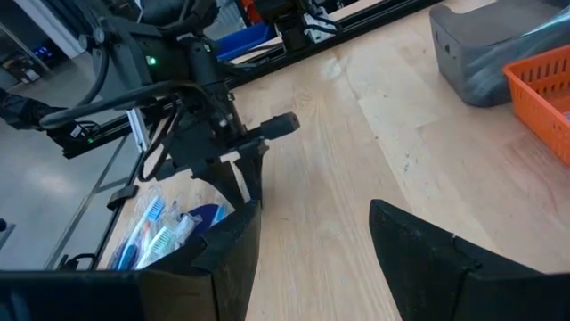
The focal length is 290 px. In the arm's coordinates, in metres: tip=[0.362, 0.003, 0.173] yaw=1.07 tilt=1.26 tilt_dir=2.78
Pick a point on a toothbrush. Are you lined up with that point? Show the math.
Toothbrush: pixel (155, 209)
Spot straight below the gripper: below the image
Gap right in the image ≈ -0.231 m
Gap up in the image ≈ 0.160 m
Image right, in the arm's axes = (cos(yaw), sin(yaw)) = (cos(1.07), sin(1.07)) = (0.480, 0.877)
Image up, in the arm's axes = (-sin(yaw), cos(yaw)) = (-0.877, 0.480)
Move = gap right * image right + gap up * image up = -0.231 * (0.480, 0.877) + 0.160 * (-0.877, 0.480) = (-0.251, -0.126) m
Goal = tip + move = (0.362, 0.003) + (-0.251, -0.126) = (0.111, -0.123) m
Distance to move = sqrt((-0.251)^2 + (-0.126)^2) = 0.281 m
Lined up (within 0.02 m)? 0.281 >= 0.02, so no
